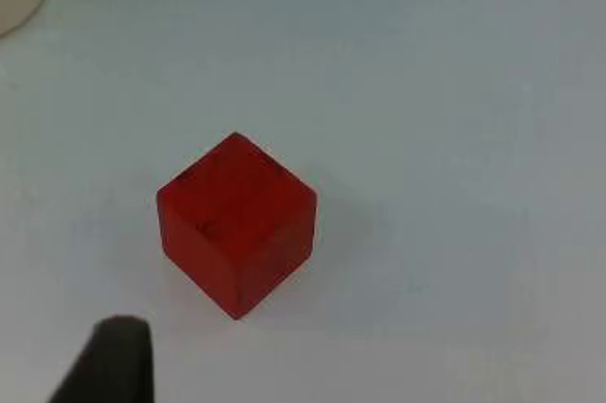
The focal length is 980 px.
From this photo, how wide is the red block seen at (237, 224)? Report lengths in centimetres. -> 6.6 centimetres.
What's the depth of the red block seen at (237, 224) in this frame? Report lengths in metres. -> 0.399 metres.
